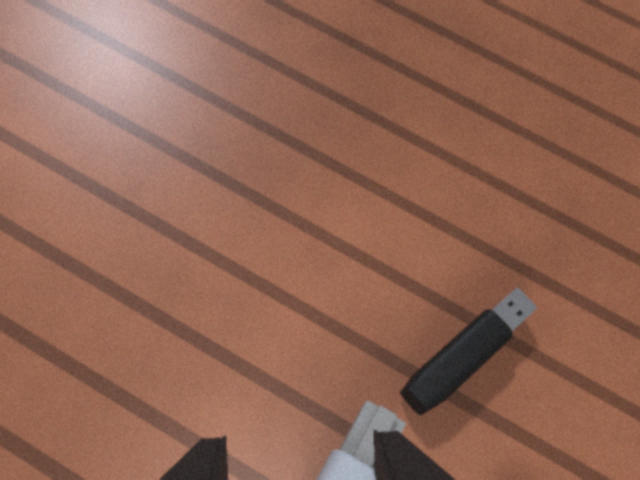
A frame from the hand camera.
**Question:** Between the point at <272, 300> and the point at <14, 167>, what's the distance?
a: 2.1 cm
b: 1.0 cm
c: 8.8 cm
d: 4.3 cm
**Answer:** c: 8.8 cm

**Question:** Find the distance between the plug at <466, 354> and the camera.
a: 9.8 cm
b: 66.6 cm
c: 18.5 cm
d: 35.1 cm
**Answer:** c: 18.5 cm

**Question:** In this image, which is closer: the point at <14, 167> or the point at <116, 470>?
a: the point at <14, 167>
b: the point at <116, 470>
**Answer:** b: the point at <116, 470>

**Question:** What is the distance between the camera and the point at <531, 400>?
a: 9.5 cm
b: 19.5 cm
c: 13.6 cm
d: 27.9 cm
**Answer:** b: 19.5 cm

**Question:** How long would a straight line from the point at <427, 444> to the plug at <466, 354> be?
a: 1.4 cm
b: 0.7 cm
c: 2.7 cm
d: 5.2 cm
**Answer:** c: 2.7 cm

**Question:** I want to know how far the point at <100, 11> is from the camera.
a: 12.2 cm
b: 43.4 cm
c: 81.8 cm
d: 23.0 cm
**Answer:** d: 23.0 cm

**Question:** What distance separates the point at <100, 11> from the point at <352, 324>?
a: 27.1 cm
b: 13.6 cm
**Answer:** b: 13.6 cm

**Question:** The point at <352, 324>: more than 11 cm from the lens or not?
a: Yes
b: No
**Answer:** a: Yes

